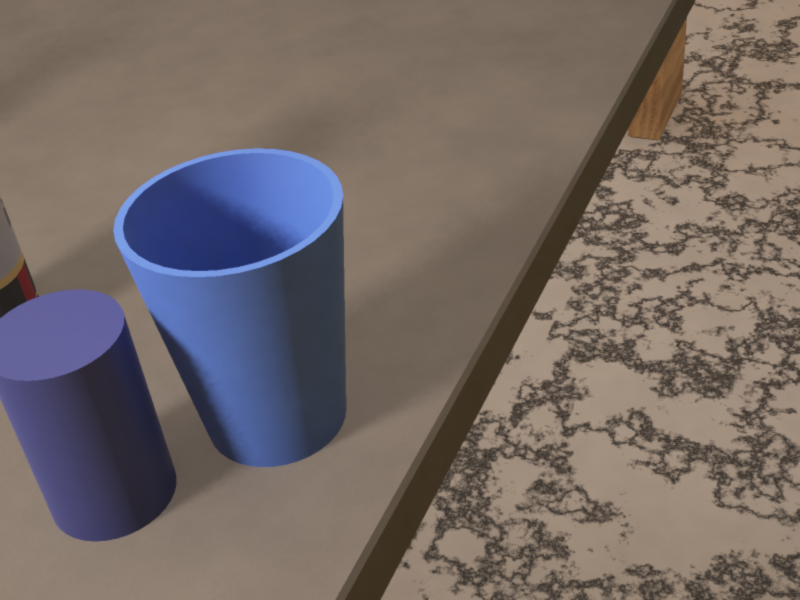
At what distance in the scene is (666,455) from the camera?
4.203ft

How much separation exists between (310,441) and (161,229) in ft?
0.30

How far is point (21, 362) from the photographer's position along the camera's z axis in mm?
337

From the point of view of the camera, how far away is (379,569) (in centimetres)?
37.2

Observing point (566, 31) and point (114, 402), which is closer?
point (114, 402)

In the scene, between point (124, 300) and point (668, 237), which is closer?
point (124, 300)

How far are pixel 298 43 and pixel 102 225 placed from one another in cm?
20.5

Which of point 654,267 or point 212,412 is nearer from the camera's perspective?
point 212,412

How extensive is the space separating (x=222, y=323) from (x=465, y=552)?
0.91 m

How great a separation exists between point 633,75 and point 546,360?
2.809 feet

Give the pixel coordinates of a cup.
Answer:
(252,316)

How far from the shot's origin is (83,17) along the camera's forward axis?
2.443 ft

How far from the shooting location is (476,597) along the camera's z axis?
1151 millimetres

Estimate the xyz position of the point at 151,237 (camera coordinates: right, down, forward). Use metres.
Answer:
(-0.085, -0.021, 0.376)

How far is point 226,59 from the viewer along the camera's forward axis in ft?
2.19

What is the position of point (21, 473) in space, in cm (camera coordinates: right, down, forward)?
(-13.9, 6.4, 40.4)

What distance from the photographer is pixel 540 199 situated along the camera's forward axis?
513mm

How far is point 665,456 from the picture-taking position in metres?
1.28
